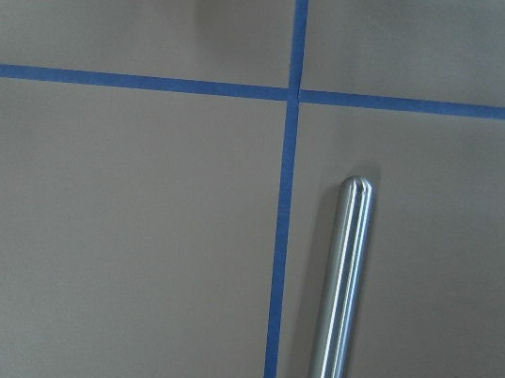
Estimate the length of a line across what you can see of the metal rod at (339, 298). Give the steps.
Physical span ≈ 2.5 cm
Edges: (323, 295), (356, 301)
Apparent span = √((356 - 323)² + (301 - 295)²) = 34 px
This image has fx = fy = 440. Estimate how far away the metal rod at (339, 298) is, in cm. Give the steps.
Depth = focal length × physical span / apparent span = 440 × 2.5 / 34 = 32.4 cm
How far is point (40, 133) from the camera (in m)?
0.334
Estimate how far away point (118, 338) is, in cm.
34.4
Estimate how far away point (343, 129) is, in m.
0.341
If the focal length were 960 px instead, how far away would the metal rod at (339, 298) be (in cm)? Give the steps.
Depth = focal length × physical span / apparent span = 960 × 2.5 / 34 = 70.6 cm
